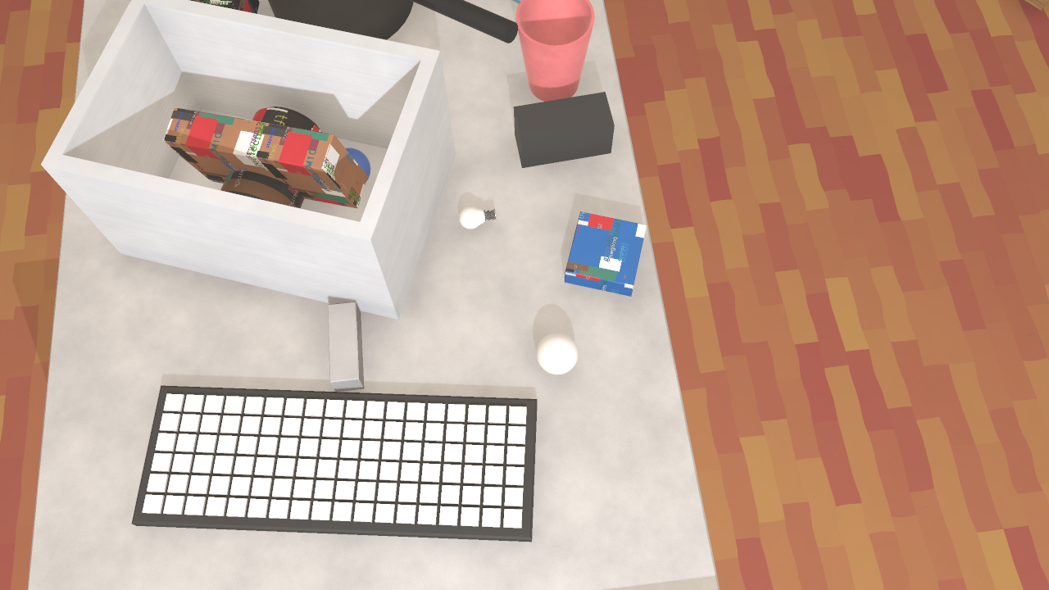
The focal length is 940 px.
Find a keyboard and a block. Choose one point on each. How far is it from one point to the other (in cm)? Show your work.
Keyboard: pixel (340, 464), depth ~ 85.5 cm
Block: pixel (563, 129), depth ~ 95.9 cm
Gap across the image ~ 38.3 cm
Depth gap = 95.9 - 85.5 = 10.4 cm
Straight-line distance = sqrt(gap across the image**2 + depth gap**2) = sqrt(38.3**2 + 10.4**2) = 39.7 cm
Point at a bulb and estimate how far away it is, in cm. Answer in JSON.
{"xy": [474, 216], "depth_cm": 95.4}
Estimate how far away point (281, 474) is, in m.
0.851
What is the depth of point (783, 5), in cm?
193.3
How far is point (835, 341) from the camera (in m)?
1.627
